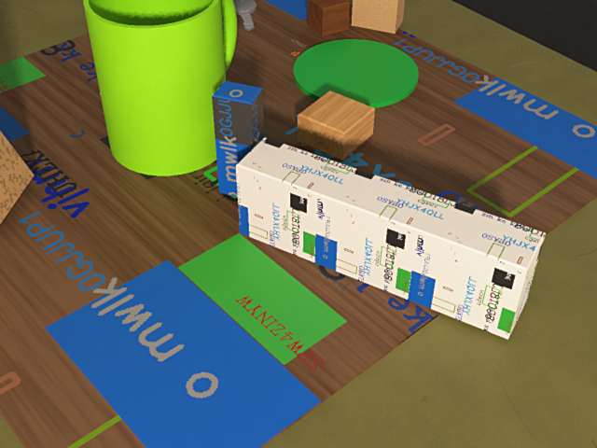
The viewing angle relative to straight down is 48 deg.
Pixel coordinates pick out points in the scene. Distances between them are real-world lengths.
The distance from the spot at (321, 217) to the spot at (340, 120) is 11 centimeters.
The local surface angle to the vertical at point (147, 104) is 0 deg.
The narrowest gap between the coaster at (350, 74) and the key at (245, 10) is 6 centimeters.
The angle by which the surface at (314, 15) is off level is 90 deg.
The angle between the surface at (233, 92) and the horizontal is 0 deg.
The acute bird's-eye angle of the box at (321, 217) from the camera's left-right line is 30 deg.
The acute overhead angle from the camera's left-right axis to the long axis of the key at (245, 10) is 79 deg.
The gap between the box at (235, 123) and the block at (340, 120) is 5 centimeters.
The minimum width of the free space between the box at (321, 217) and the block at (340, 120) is 6 centimeters.
